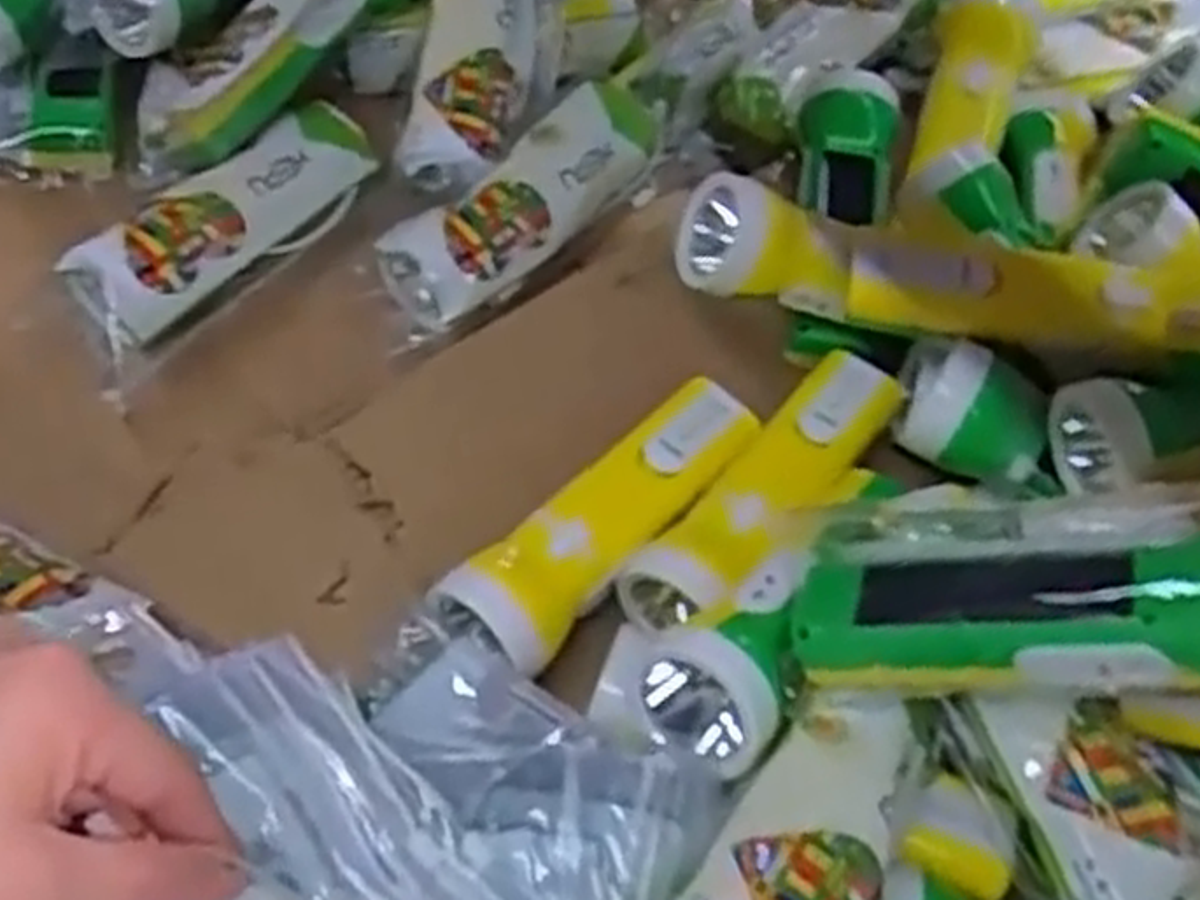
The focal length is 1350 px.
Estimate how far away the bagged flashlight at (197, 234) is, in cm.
66.6
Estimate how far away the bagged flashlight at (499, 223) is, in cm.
70.3
